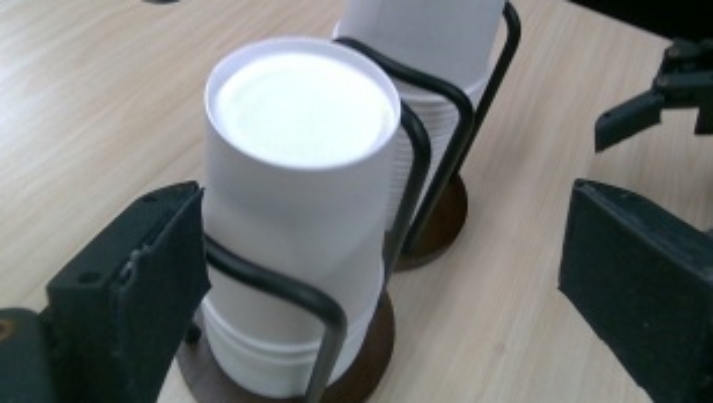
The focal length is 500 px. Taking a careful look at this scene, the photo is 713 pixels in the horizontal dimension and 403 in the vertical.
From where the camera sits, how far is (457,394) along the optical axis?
0.25 metres

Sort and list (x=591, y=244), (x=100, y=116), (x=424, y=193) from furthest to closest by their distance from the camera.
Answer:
(x=100, y=116) → (x=424, y=193) → (x=591, y=244)

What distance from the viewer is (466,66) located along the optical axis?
0.20 metres

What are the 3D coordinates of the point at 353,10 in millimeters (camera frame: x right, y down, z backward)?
(-2, -79, -205)

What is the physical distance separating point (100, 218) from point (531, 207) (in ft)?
0.86

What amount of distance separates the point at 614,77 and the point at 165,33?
37.9 cm

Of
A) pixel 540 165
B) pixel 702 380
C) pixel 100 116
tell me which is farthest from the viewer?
pixel 540 165

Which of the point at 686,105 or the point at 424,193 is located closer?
the point at 424,193

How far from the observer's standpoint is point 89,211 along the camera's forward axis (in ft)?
0.91

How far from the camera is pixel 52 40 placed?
0.36m

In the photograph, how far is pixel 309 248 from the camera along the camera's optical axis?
0.15 meters

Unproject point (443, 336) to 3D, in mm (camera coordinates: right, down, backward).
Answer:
(45, 70, -267)

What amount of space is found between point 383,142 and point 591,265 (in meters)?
0.06

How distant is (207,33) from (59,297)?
369mm

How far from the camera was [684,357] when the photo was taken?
0.231ft

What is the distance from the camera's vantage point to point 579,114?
1.316 feet

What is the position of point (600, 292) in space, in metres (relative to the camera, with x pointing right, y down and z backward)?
(0.042, 0.016, -0.089)

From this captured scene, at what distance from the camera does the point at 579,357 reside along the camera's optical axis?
27.4cm

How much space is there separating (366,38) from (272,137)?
8.9 cm

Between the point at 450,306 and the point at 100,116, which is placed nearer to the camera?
the point at 450,306

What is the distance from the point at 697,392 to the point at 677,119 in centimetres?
42.0

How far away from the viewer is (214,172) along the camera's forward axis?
5.55 inches

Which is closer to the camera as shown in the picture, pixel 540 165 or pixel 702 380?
pixel 702 380
